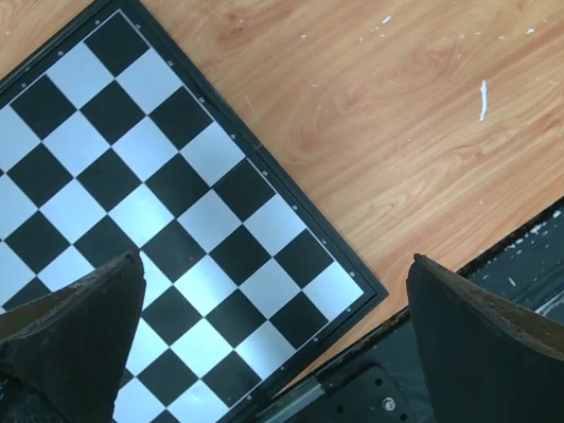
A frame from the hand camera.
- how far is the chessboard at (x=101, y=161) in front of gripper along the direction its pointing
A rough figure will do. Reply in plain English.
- About 16 cm along the axis.
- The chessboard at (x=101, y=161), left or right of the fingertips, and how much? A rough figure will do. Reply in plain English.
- About 13 cm left.
